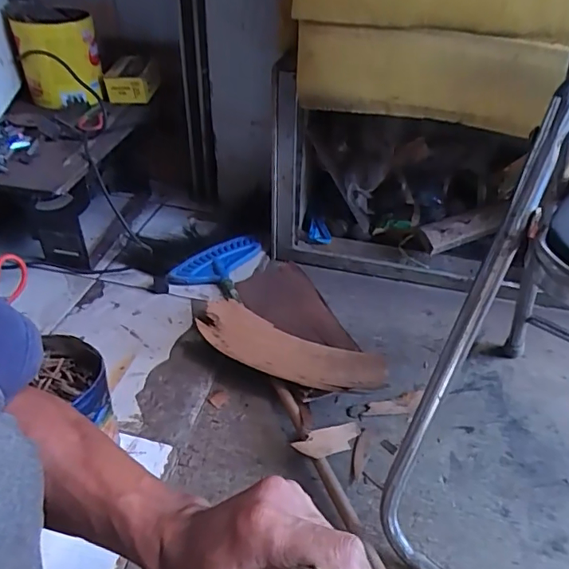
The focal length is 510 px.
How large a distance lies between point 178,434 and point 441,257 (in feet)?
2.065

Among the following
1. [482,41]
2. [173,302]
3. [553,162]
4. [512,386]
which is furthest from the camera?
[173,302]

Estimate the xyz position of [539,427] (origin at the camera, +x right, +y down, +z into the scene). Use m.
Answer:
(0.386, 0.217, 0.772)

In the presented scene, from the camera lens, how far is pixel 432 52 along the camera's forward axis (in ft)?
2.372

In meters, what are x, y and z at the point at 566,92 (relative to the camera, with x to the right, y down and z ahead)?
(0.212, -0.144, 0.383)

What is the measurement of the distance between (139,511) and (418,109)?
674 mm

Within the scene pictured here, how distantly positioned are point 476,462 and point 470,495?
54 millimetres

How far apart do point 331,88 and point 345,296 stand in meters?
0.381

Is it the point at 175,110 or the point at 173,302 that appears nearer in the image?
the point at 173,302

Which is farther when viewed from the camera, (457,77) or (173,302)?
(173,302)

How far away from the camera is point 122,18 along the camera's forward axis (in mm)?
1064

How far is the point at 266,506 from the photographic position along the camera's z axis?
0.863ft

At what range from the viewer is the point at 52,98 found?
37.06 inches

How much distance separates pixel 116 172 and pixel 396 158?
607mm

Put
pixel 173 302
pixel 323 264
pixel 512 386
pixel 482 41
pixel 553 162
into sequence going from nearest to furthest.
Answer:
pixel 553 162
pixel 482 41
pixel 512 386
pixel 173 302
pixel 323 264

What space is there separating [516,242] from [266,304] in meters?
0.554

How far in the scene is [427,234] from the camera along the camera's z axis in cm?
99.0

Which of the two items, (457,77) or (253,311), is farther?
(253,311)

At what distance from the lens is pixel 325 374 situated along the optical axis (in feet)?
2.552

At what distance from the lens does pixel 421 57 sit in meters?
0.737

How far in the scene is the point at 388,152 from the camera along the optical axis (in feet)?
3.366

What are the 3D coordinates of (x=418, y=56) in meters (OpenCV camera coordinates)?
(0.194, -0.329, 0.736)

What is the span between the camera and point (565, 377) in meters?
0.865
